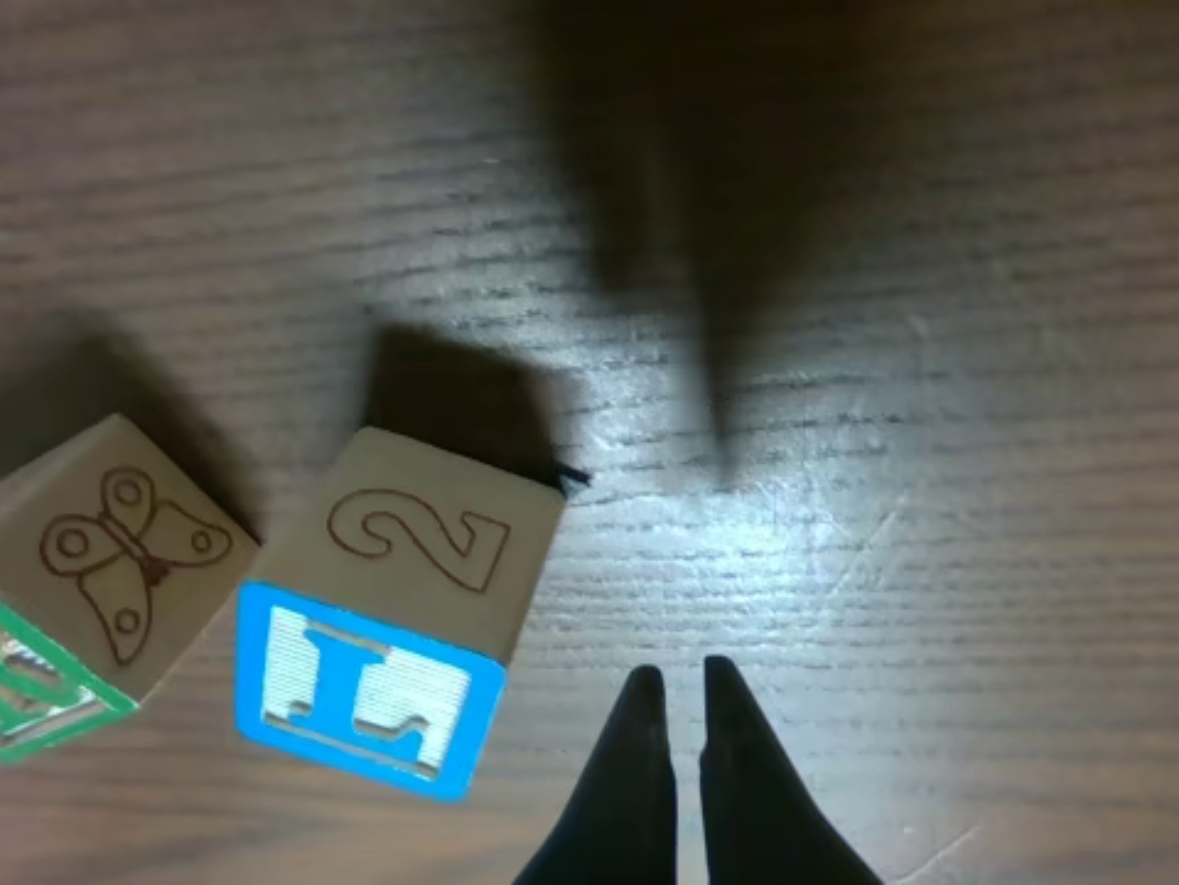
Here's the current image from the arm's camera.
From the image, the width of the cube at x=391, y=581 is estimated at 2.9 cm.
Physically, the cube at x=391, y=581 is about 4.2 cm in length.
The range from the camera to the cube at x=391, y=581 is 8.9 cm.
